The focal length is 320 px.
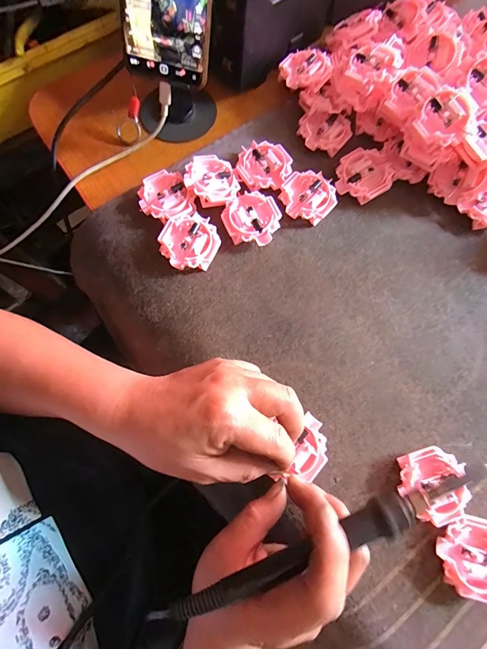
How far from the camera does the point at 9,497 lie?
0.828ft

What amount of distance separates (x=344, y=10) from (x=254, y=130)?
0.617 ft

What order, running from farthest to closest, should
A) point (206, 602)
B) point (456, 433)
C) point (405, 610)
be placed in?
point (456, 433) > point (405, 610) > point (206, 602)

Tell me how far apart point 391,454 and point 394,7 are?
47.7cm

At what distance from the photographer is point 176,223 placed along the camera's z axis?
303 millimetres

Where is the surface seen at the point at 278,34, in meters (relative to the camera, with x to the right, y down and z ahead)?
(0.036, -0.299, 0.335)

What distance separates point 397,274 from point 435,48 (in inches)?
9.30

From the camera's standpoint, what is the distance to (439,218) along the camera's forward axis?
0.330m

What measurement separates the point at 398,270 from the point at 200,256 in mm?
188

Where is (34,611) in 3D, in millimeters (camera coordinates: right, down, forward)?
(-144, 197, 223)

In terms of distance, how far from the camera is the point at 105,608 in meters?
0.337

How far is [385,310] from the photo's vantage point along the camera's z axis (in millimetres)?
298

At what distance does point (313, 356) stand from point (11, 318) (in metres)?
0.263

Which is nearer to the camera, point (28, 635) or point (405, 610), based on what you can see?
point (28, 635)

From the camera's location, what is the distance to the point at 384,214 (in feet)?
1.075

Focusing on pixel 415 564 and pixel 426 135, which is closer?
pixel 415 564

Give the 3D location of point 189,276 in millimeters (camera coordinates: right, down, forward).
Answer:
(-50, -44, 299)

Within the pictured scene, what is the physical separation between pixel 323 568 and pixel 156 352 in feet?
0.653

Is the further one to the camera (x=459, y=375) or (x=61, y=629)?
(x=459, y=375)

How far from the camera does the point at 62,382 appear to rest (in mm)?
238

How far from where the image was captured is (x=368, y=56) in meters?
0.314

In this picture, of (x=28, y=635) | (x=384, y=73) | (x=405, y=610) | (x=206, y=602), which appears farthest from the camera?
(x=384, y=73)

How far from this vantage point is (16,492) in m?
0.263
